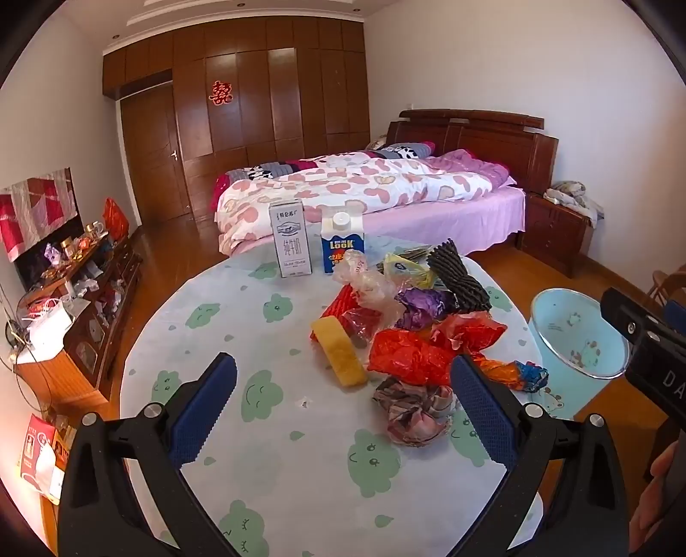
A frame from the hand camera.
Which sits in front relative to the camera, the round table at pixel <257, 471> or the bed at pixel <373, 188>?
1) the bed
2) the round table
2) the round table
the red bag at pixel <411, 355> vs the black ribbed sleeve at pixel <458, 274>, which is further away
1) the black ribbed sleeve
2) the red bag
1) the black ribbed sleeve
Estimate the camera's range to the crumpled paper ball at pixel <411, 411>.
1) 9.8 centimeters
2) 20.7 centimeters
2) 20.7 centimeters
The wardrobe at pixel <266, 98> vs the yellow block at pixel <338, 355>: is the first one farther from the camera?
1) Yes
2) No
1) Yes
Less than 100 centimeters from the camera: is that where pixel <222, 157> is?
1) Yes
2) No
2) No
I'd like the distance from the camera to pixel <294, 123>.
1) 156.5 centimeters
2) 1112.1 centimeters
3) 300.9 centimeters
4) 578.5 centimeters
3) 300.9 centimeters
